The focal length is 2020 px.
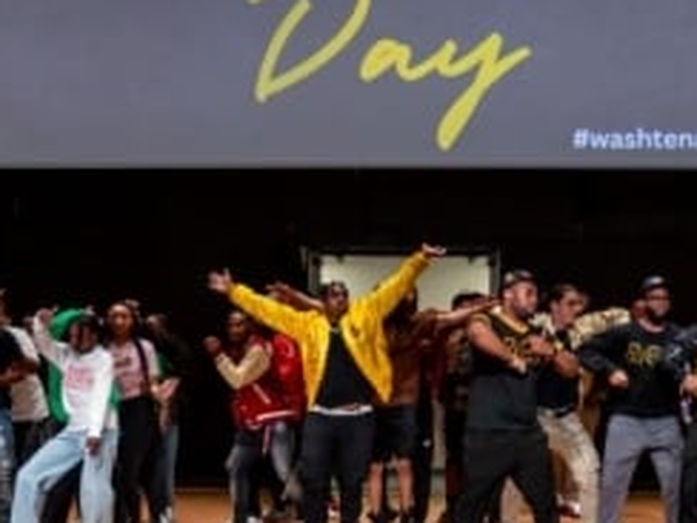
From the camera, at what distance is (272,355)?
35.8ft

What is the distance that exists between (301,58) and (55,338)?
273 centimetres

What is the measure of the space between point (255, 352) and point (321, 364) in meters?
1.62

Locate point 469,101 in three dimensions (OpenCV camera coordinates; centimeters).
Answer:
(46, -60, 755)

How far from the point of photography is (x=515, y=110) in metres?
7.56

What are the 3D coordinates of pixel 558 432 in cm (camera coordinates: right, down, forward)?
(102, 83, 978)

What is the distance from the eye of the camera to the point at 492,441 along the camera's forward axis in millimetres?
8686

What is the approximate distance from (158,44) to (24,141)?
0.63m

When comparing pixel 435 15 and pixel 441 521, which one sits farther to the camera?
pixel 441 521

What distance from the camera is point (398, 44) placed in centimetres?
758

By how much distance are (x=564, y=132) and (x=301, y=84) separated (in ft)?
3.30

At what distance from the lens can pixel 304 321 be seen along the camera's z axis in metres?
9.35

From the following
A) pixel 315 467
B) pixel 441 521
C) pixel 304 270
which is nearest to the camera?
pixel 315 467

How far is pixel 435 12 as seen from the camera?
7.57 metres

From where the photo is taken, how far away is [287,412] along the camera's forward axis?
36.3 ft

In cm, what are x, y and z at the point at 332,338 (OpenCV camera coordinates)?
(-7, 35, 926)

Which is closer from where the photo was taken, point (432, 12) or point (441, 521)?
point (432, 12)

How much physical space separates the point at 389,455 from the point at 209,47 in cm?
342

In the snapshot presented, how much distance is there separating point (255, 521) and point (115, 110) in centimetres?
438

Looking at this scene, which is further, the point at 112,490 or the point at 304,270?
the point at 304,270

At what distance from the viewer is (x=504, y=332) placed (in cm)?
896

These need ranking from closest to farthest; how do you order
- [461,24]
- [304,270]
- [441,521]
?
[461,24] → [441,521] → [304,270]

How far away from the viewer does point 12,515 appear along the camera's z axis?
9.64 meters
